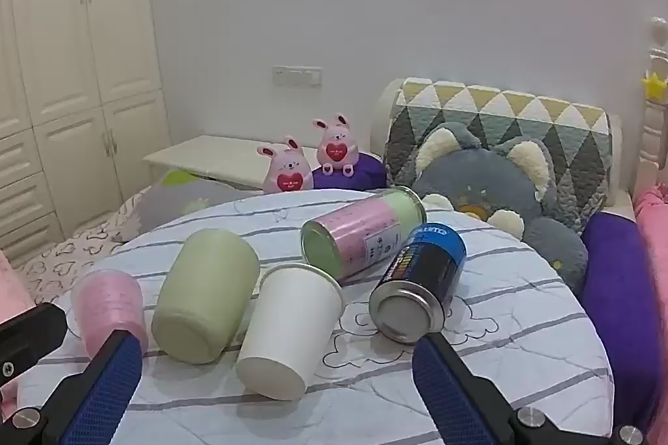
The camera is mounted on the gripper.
Relative to the white paper cup at (297,312), the pink cup at (106,297) is on the left in the image.
Carrying the pink cup at (106,297) to the green cup at (207,289) means a horizontal move to the right in the frame.
